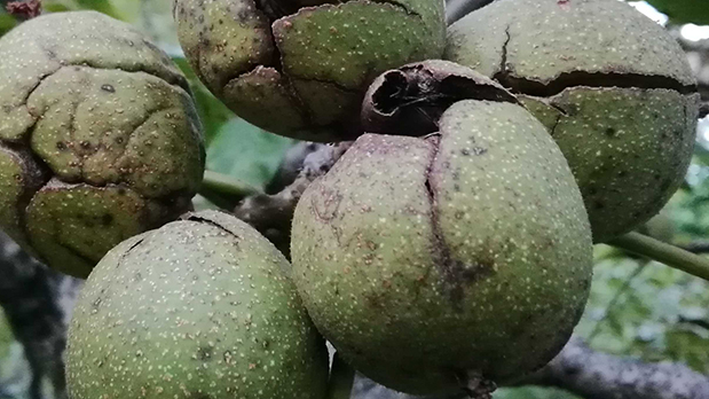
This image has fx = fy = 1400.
The distance from the camera to the green walnut husk at pixel <444, 239> is 23.6 cm.
From the viewpoint of this photo, pixel <118, 201> is 27.5 cm away.
The distance from the camera to pixel <553, 38> is 26.9 cm.
Pixel <116, 161> appears at a camera distance of 27.4 cm.
From where the picture was taken, pixel <231, 240> is about 26.4 cm away.
